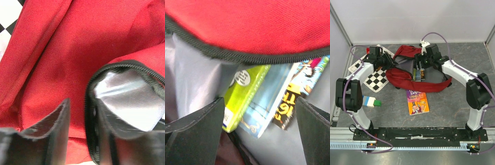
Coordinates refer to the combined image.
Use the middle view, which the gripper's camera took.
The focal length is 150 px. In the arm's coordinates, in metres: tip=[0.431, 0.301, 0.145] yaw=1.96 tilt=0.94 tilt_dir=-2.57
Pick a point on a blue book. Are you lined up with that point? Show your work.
Blue book: at (269, 99)
Spot straight below the gripper: (271, 96)
Gap right in the image: about -0.003 m
Gap up in the image: about -0.005 m
Image right, in the arm's axes = (cos(yaw), sin(yaw)) = (cos(1.96), sin(1.96)) = (-0.379, 0.925)
Image up, in the arm's axes = (-sin(yaw), cos(yaw)) = (-0.925, -0.379)
Move = gap right * image right + gap up * image up = -0.003 * (-0.379, 0.925) + (-0.005) * (-0.925, -0.379) = (0.006, -0.001) m
Target = tip + move = (0.431, 0.301) + (0.006, -0.001) = (0.437, 0.300) m
Length of the move = sqrt(0.006^2 + (-0.001)^2) = 0.006 m
Lined up (within 0.02 m)? 0.006 < 0.02, so yes
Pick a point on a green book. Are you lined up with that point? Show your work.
Green book: at (245, 91)
Spot straight below the gripper: (271, 96)
Gap right in the image: about -0.036 m
Gap up in the image: about 0.007 m
Image right, in the arm's axes = (cos(yaw), sin(yaw)) = (cos(1.96), sin(1.96)) = (-0.379, 0.925)
Image up, in the arm's axes = (-sin(yaw), cos(yaw)) = (-0.925, -0.379)
Move = gap right * image right + gap up * image up = -0.036 * (-0.379, 0.925) + 0.007 * (-0.925, -0.379) = (0.007, -0.036) m
Target = tip + move = (0.431, 0.301) + (0.007, -0.036) = (0.438, 0.265) m
Length of the move = sqrt(0.007^2 + (-0.036)^2) = 0.037 m
Lined up (within 0.02 m)? 0.037 >= 0.02, so no
